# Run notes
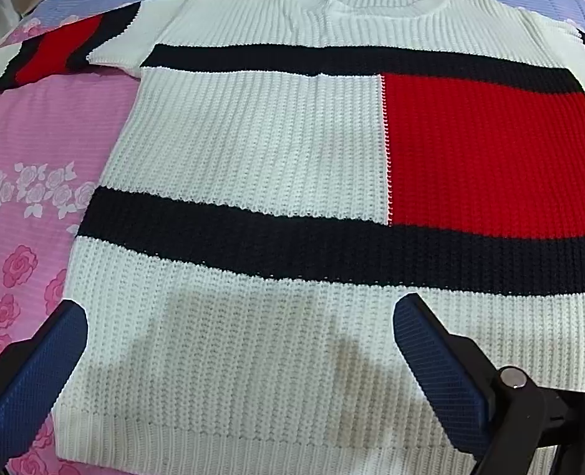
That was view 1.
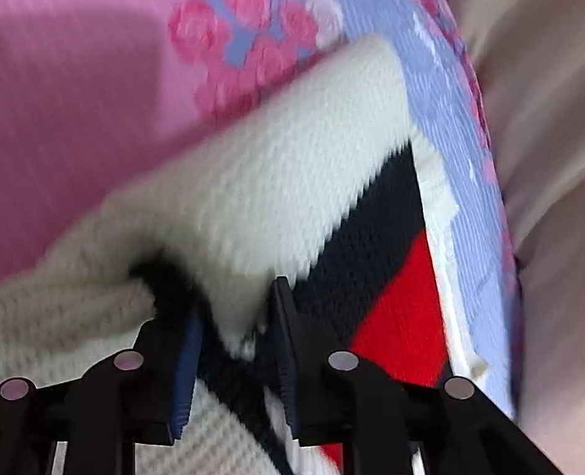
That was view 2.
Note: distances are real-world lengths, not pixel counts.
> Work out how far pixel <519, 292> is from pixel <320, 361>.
568 mm
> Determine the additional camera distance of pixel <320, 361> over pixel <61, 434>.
25 mm
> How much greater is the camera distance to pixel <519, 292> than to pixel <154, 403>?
458 mm
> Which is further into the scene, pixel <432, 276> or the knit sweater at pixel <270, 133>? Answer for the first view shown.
the knit sweater at pixel <270, 133>
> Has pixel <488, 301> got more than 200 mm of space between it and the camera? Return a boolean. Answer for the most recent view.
true
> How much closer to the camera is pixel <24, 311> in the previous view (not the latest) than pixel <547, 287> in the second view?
220 mm
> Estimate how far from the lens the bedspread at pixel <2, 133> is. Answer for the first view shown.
326 mm
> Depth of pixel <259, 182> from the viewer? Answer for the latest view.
126 mm
